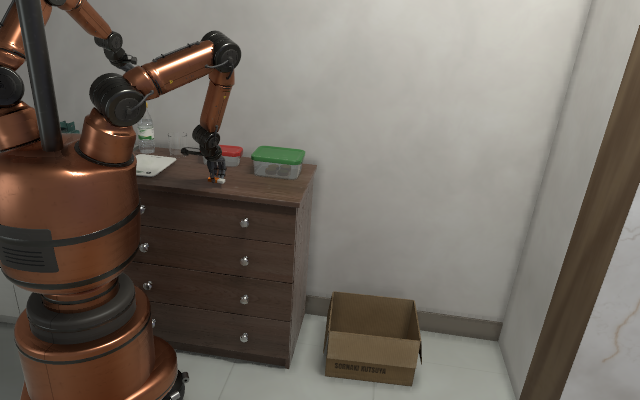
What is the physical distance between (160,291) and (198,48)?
1.05 metres

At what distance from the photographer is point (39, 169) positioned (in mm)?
1140

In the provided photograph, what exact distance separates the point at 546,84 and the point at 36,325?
192.2cm

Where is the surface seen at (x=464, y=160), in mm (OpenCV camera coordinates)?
(603, -165, 1942)

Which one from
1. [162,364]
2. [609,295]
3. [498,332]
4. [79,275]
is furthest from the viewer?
[498,332]

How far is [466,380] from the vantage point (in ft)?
6.58

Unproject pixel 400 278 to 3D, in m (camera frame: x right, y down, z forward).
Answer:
(0.382, 0.372, 2.205)

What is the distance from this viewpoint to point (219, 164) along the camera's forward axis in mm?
1718

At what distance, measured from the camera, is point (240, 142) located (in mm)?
2052

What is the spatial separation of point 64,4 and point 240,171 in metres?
0.81

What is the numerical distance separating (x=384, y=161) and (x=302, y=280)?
64.3 cm

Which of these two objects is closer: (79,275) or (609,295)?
(79,275)

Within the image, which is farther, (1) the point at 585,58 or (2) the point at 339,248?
(2) the point at 339,248

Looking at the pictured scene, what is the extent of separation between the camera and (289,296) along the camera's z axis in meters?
1.82

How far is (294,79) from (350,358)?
1164 millimetres

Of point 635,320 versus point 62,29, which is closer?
point 635,320

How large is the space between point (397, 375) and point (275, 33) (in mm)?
1482

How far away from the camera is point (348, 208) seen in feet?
6.90

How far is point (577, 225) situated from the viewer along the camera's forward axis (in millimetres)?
1556

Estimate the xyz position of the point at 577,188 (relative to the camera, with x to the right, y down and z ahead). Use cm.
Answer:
(87.9, -3.9, 158.9)

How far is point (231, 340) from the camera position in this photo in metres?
1.95

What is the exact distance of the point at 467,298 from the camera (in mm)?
2196

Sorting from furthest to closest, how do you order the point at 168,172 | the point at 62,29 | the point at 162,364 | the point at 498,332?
the point at 498,332
the point at 62,29
the point at 168,172
the point at 162,364
